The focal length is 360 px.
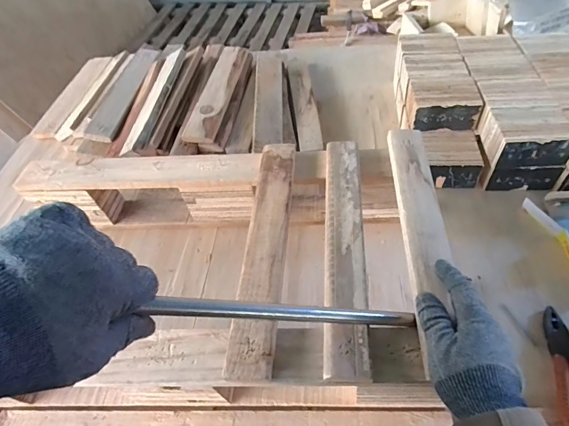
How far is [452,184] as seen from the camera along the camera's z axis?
645 mm

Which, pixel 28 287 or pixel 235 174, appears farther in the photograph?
pixel 235 174

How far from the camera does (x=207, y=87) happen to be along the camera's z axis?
0.820 metres

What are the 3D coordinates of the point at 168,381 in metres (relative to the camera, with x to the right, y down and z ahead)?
(-0.122, 0.179, 0.396)

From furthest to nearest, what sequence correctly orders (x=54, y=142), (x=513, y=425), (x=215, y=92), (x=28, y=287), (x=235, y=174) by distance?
(x=54, y=142) → (x=215, y=92) → (x=235, y=174) → (x=513, y=425) → (x=28, y=287)

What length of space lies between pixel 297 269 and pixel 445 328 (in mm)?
289

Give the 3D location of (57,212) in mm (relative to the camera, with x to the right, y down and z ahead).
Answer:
(-161, -1, 274)

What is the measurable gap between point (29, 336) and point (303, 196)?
496mm

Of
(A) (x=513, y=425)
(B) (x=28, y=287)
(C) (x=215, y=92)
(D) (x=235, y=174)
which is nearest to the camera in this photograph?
(B) (x=28, y=287)

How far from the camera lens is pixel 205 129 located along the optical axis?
720 millimetres

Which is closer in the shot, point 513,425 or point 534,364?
point 513,425

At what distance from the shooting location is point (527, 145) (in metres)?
0.554

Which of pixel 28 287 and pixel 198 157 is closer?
pixel 28 287

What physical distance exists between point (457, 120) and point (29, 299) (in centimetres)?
67.5

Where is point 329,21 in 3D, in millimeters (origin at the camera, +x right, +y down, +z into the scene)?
(214, -898, 1681)

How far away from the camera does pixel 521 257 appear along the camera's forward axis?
54.0cm

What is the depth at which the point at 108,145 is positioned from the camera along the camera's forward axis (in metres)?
0.775

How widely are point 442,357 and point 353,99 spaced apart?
687 millimetres

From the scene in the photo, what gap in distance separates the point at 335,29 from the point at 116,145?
48.97 inches

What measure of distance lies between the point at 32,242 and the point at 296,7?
2.718 m

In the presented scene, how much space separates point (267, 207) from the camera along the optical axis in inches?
19.80

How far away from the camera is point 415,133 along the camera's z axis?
538mm

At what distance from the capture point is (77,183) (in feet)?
2.010
